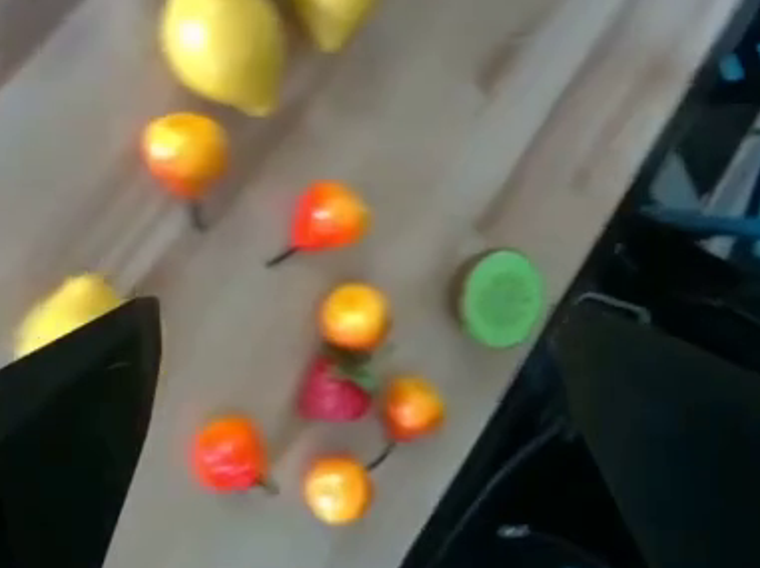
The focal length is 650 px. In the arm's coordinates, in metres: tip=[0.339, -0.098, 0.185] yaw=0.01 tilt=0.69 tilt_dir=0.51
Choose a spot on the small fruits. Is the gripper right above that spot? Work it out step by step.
Small fruits: at (356, 317)
Going straight down, the gripper lands at: (67, 258)
Error right in the image: about 0.121 m
Error up in the image: about -0.031 m
Image right, in the arm's axes = (cos(yaw), sin(yaw)) = (cos(0.01), sin(0.01)) = (1.000, 0.010)
Image up, in the arm's axes = (-sin(yaw), cos(yaw)) = (-0.010, 1.000)
Move = error right * image right + error up * image up = 0.121 * (1.000, 0.010) + (-0.031) * (-0.010, 1.000) = (0.121, -0.030) m
Goal = tip + move = (0.339, -0.098) + (0.121, -0.030) = (0.460, -0.128) m
Length of the move = sqrt(0.121^2 + (-0.030)^2) = 0.125 m
Lined up (within 0.02 m)? 0.125 >= 0.02, so no
